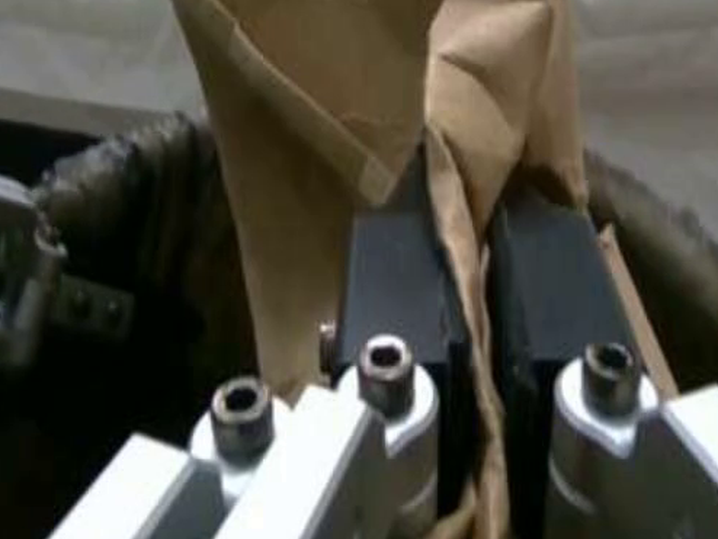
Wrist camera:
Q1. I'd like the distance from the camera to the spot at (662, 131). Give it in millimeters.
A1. 565 millimeters.

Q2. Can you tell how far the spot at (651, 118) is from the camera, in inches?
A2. 22.1 inches.

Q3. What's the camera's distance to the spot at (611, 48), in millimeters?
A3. 532 millimeters.

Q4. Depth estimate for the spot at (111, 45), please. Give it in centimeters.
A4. 53.6 centimeters.

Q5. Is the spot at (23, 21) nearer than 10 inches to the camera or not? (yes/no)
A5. No.

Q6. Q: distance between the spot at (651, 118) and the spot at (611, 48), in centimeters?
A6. 6.4 centimeters.

